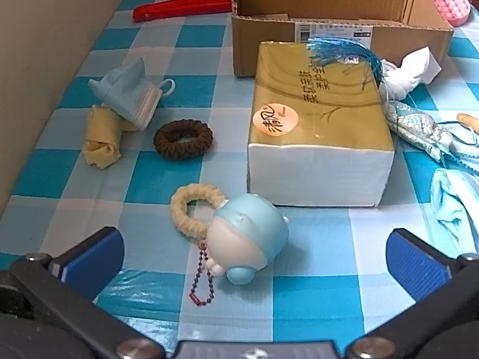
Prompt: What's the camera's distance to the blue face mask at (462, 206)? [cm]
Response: approximately 25 centimetres

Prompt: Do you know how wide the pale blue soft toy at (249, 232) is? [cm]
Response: approximately 6 centimetres

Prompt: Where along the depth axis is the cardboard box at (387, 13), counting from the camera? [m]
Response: approximately 0.49 metres

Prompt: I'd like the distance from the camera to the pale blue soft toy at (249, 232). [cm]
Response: approximately 22 centimetres

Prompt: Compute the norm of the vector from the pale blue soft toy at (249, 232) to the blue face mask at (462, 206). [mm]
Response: approximately 147 millimetres

